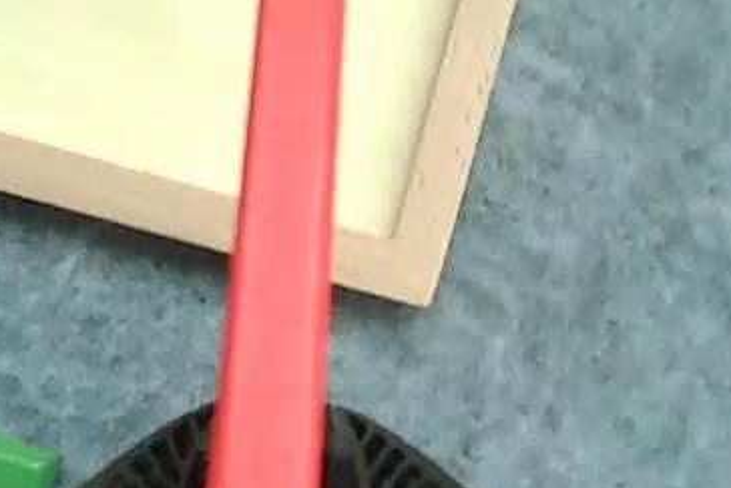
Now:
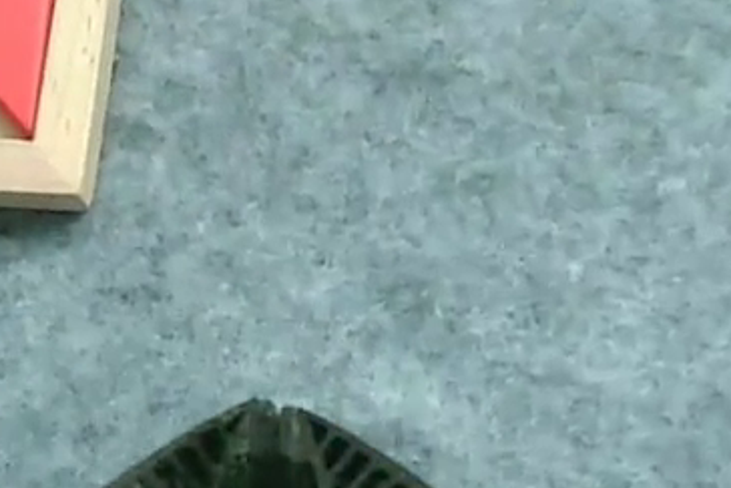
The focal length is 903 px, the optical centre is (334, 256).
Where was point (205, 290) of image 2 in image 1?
[509, 480]
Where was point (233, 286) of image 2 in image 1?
[536, 484]
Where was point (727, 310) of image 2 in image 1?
out of view
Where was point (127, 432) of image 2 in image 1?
out of view
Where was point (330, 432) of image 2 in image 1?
on the gripper
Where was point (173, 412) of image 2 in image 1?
out of view
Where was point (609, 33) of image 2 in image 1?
out of view
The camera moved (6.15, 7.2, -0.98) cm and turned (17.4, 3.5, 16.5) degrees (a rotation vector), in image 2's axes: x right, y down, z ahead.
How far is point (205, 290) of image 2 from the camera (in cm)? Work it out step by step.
Match in image 1: (509, 480)
Lens distortion: small
Corrected for the turn = (509, 480) rotated by (-17.4, -3.5, -16.5) degrees = (575, 734)
Disparity in y = 734 − 290 = 444 px
Pixels from centre = 734 − 256 = 478 px
Depth = (focal length × move down − pixels from centre × move ahead) / disparity = (903 × 7.2 − 478 × (-0.98)) / 444 = (6501.6 − (-468.44)) / 444 = 6970.04 / 444 = 15.7 cm
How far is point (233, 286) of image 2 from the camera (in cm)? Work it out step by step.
Match in image 1: (536, 484)
Lens distortion: small
Corrected for the turn = (536, 484) rotated by (-17.4, -3.5, -16.5) degrees = (605, 729)
Disparity in y = 729 − 286 = 443 px
Pixels from centre = 729 − 256 = 473 px
Depth = (focal length × move down − pixels from centre × move ahead) / disparity = (903 × 7.2 − 473 × (-0.98)) / 443 = (6501.6 − (-463.54)) / 443 = 6965.14 / 443 = 15.7 cm
